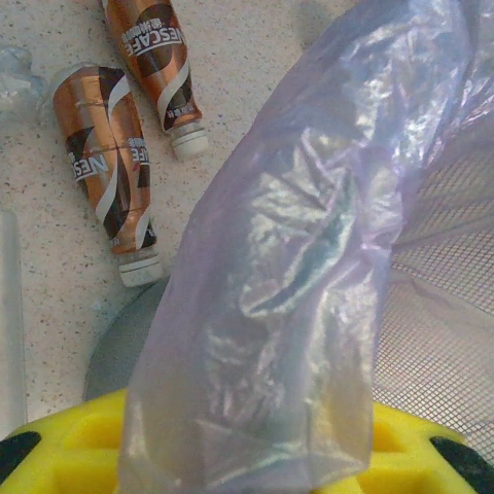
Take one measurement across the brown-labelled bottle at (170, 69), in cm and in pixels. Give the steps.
True size ~ 4.6 cm
Endpoints: (138, 82), (189, 62)
Size in pixels = sqrt((189 - 138)**2 + (82 - 62)**2) = 55 px
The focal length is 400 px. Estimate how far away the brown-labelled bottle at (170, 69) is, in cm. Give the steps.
Depth = focal length * true size / size in pixels = 400 * 4.6 / 55 = 33.5 cm
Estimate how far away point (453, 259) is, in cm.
23.9
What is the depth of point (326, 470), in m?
0.053
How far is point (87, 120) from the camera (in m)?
0.282
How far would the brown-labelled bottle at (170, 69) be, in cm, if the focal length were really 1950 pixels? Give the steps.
Depth = focal length * true size / size in pixels = 1950 * 4.6 / 55 = 163.1 cm
